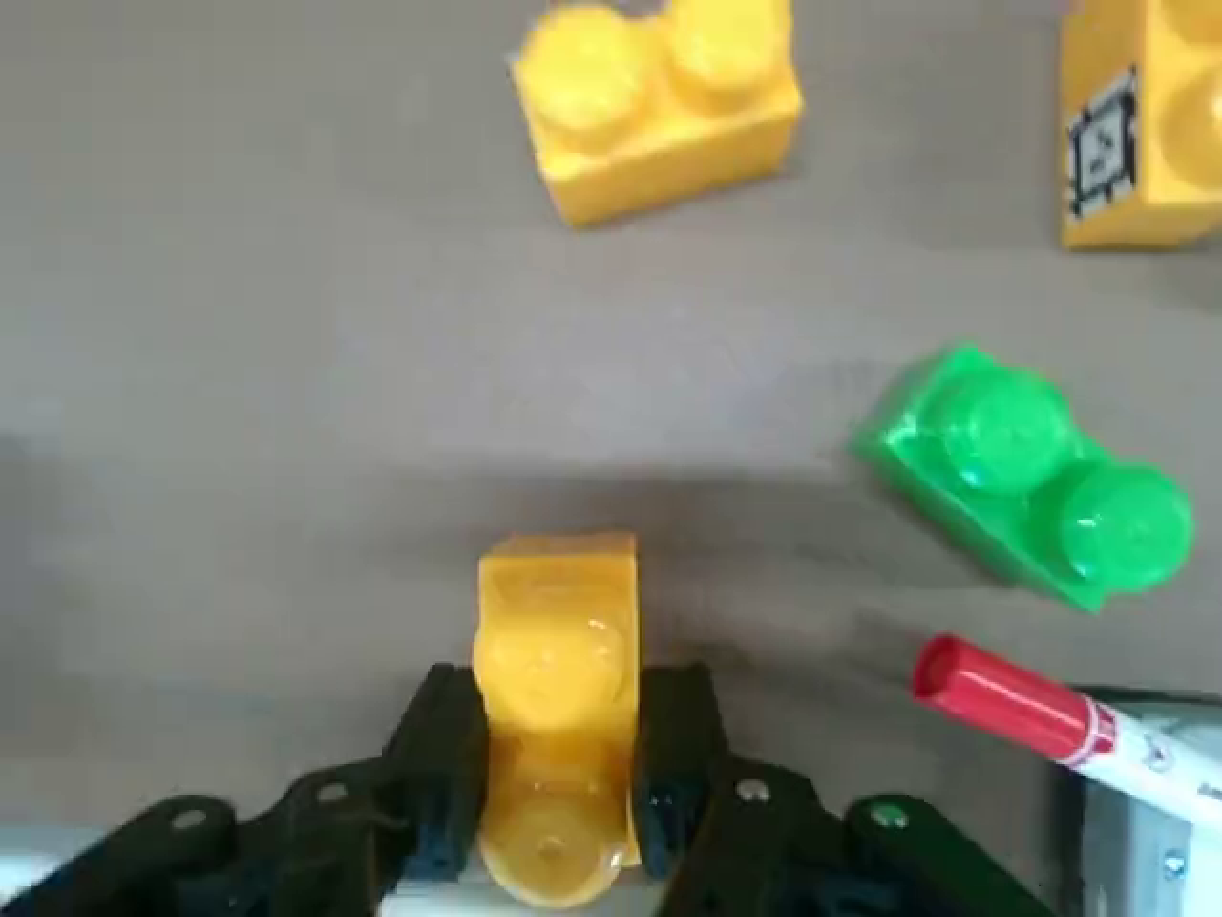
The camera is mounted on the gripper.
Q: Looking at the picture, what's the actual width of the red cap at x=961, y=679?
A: approximately 1.5 cm
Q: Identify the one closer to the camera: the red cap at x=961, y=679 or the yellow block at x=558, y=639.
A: the yellow block
